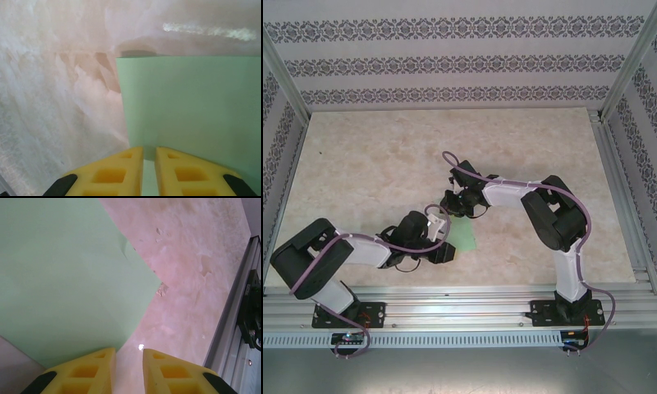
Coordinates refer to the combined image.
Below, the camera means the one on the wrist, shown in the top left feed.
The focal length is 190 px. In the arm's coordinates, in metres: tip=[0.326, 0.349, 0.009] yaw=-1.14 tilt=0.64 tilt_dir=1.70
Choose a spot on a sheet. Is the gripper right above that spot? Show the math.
Sheet: pixel (211, 110)
Where the gripper would land: (151, 154)
Gap right in the picture ≈ 0.029 m
Gap up in the picture ≈ 0.032 m
Picture right, in the arm's axes = (cos(yaw), sin(yaw)) = (cos(-1.14), sin(-1.14)) = (0.418, -0.909)
Picture up, in the arm's axes = (-sin(yaw), cos(yaw)) = (0.909, 0.418)
Move = gap right × picture right + gap up × picture up = 0.029 × (0.418, -0.909) + 0.032 × (0.909, 0.418) = (0.041, -0.013) m
Target = tip + move = (0.326, 0.349) + (0.041, -0.013) = (0.367, 0.336) m
Length of the move = √(0.041² + (-0.013)²) = 0.043 m
Lined up (within 0.02 m)? 0.043 ≥ 0.02, so no
